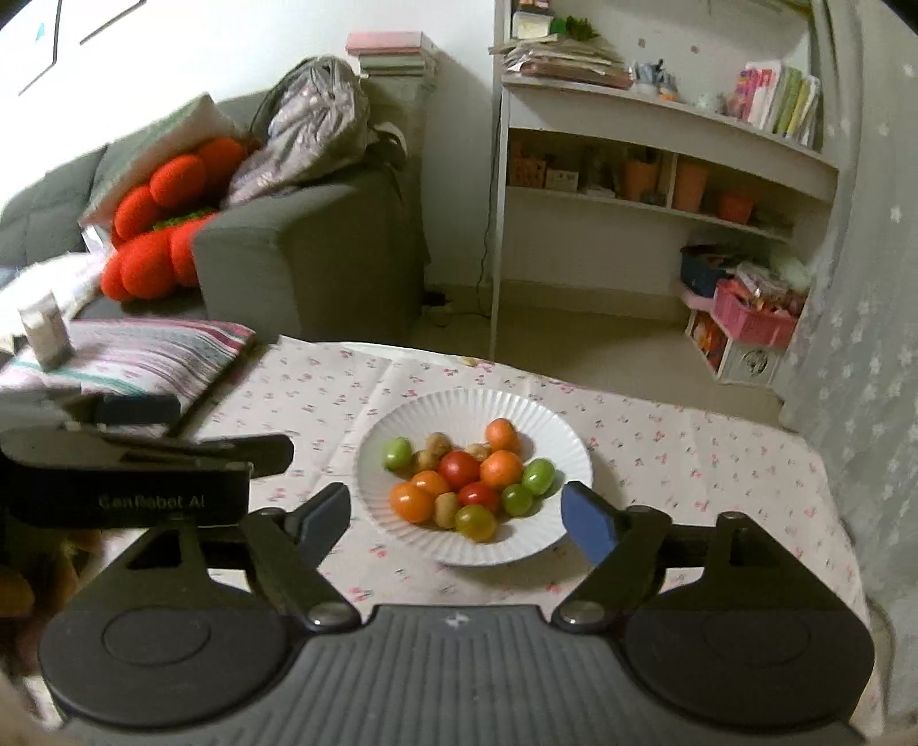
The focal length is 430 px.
If you cut the picture in two and binned the half with the part of the patterned cushion at (138, 356), which half, left or right, did you bin?
=> Left.
If I add a logo on one half, which half makes it overlap the part of the patterned cushion at (138, 356), right or left?
=> Left.
